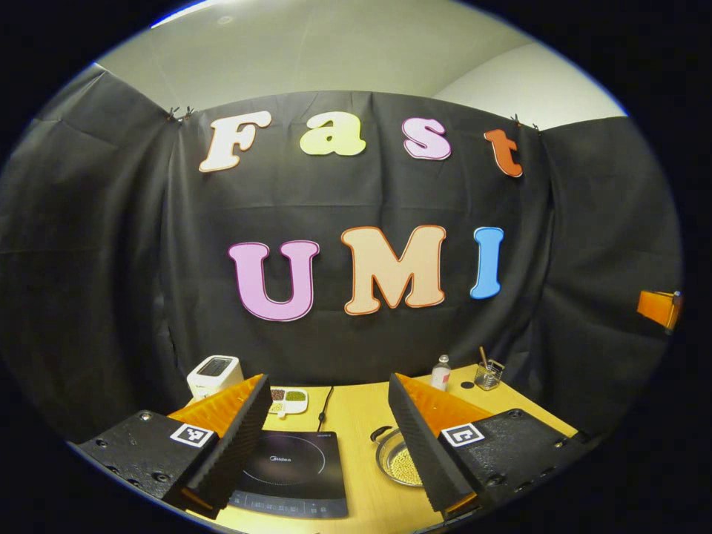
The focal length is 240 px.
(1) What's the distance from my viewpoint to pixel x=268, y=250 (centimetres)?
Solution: 66.6 centimetres
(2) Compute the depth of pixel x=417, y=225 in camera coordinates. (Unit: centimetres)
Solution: 73.9 centimetres
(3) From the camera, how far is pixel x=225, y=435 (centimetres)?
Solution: 6.2 centimetres
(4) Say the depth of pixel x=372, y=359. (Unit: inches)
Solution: 29.4 inches
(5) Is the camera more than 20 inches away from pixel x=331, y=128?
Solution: yes
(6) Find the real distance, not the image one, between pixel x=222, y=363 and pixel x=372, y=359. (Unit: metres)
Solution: 0.483 metres
